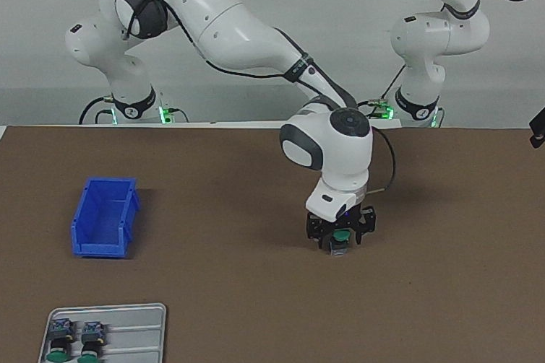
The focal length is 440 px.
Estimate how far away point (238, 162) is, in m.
1.167
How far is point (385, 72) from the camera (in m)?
1.853
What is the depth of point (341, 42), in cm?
174.0
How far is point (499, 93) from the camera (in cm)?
197.4
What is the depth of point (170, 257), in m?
0.995
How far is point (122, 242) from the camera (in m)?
0.974
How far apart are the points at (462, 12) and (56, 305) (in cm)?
114.1
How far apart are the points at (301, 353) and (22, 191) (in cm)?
78.4
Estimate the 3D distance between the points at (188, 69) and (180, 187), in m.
0.891
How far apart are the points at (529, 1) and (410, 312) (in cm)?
136.8
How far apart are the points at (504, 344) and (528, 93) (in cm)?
149.3
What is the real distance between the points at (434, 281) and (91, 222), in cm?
78.5
